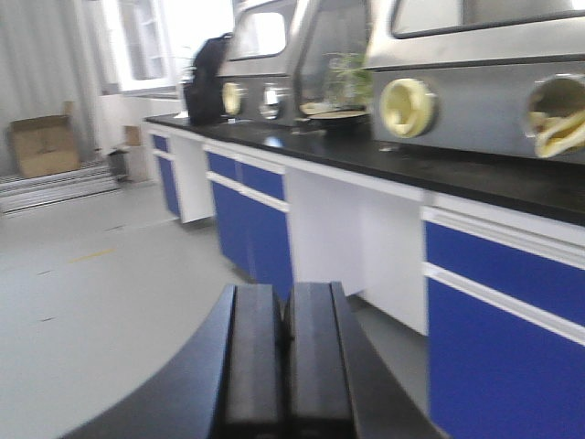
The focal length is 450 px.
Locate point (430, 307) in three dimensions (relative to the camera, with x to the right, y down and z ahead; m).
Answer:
(0.359, 0.263, 1.091)

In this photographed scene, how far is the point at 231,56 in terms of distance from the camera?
2.114m

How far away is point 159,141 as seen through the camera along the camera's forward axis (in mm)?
2922

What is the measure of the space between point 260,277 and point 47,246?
171.2 cm

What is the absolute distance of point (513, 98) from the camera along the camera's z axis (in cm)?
93.3

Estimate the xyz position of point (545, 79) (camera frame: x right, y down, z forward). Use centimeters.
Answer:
(50.1, -22.7, 86.4)

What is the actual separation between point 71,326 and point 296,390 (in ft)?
7.015

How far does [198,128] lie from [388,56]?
4.142 ft

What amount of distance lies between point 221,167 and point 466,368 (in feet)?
4.455

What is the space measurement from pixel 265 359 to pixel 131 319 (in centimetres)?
203.8

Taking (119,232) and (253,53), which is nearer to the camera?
(253,53)

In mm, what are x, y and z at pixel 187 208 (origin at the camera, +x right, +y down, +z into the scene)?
(-603, 66, 2883)

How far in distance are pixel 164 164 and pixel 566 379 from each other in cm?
254.5

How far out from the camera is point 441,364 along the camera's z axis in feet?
3.634

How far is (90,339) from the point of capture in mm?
1832

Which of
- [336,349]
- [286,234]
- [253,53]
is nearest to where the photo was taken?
[336,349]

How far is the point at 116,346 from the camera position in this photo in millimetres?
1771

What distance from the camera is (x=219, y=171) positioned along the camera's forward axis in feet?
6.911

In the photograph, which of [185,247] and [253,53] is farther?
[185,247]

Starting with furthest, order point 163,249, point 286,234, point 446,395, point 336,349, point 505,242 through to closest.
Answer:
point 163,249 > point 286,234 > point 446,395 > point 505,242 > point 336,349

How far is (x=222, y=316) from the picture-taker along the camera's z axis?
0.340 feet

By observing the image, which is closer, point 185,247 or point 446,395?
point 446,395

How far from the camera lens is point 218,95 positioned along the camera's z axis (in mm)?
2262
